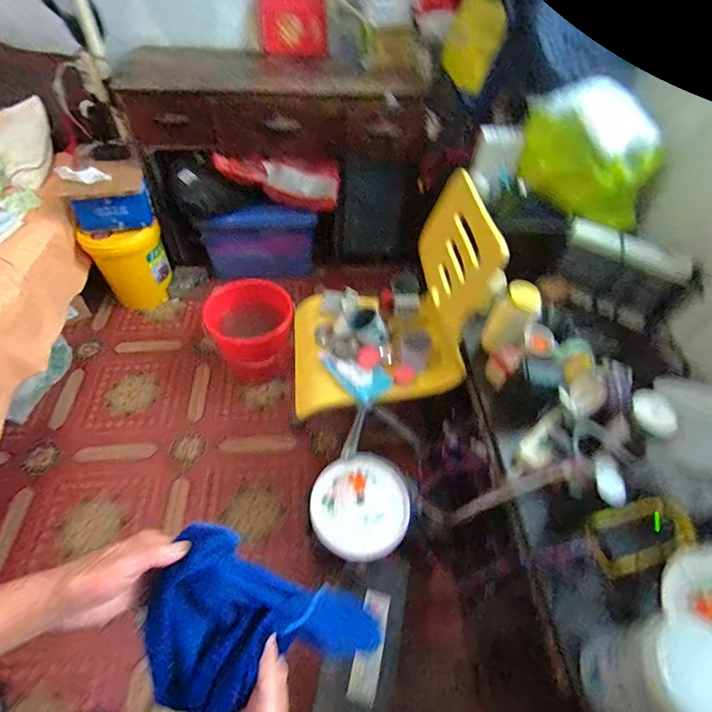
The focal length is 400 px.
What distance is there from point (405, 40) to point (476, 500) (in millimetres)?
1942

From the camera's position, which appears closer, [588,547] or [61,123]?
[588,547]

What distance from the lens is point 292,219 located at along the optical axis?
6.804 ft

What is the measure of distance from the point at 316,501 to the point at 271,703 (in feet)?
2.11

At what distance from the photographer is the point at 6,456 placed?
1546 millimetres

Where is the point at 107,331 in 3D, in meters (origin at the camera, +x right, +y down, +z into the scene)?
(-1.204, -0.120, 1.957)

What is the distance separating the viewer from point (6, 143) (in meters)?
1.75

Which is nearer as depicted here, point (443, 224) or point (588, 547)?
point (588, 547)

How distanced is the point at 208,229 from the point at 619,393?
6.222ft

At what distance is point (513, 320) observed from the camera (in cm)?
106.2

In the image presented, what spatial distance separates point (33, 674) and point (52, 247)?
55.04 inches

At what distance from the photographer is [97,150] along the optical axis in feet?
6.04

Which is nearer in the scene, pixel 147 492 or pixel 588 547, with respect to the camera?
pixel 588 547

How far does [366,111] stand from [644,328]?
1341 mm

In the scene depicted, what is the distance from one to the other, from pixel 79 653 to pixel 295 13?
8.447 ft

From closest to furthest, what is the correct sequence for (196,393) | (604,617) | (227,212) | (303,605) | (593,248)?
(303,605), (604,617), (593,248), (196,393), (227,212)

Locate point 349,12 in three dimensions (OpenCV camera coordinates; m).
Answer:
(-0.031, -1.527, 1.792)

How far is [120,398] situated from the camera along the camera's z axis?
67.50 inches

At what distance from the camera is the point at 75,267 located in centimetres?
172.8

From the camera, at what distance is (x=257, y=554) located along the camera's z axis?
4.309ft

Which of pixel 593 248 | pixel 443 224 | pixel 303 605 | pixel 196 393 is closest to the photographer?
pixel 303 605

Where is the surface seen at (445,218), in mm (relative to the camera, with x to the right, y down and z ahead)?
(234, -359, 1056)

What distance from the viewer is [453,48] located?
150.6 cm
